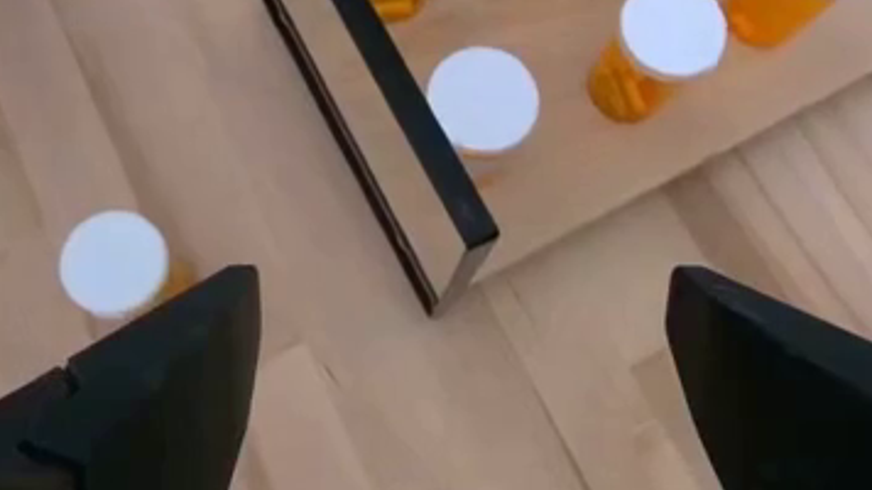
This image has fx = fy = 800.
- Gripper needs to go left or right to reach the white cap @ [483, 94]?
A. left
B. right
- B
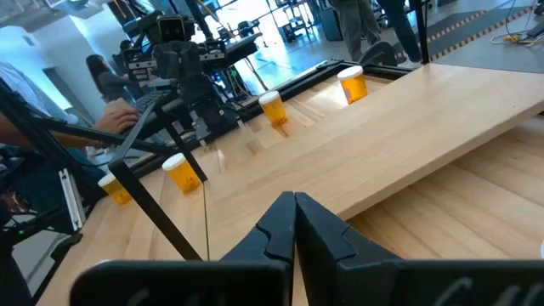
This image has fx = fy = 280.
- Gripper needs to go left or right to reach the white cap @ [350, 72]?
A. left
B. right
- B
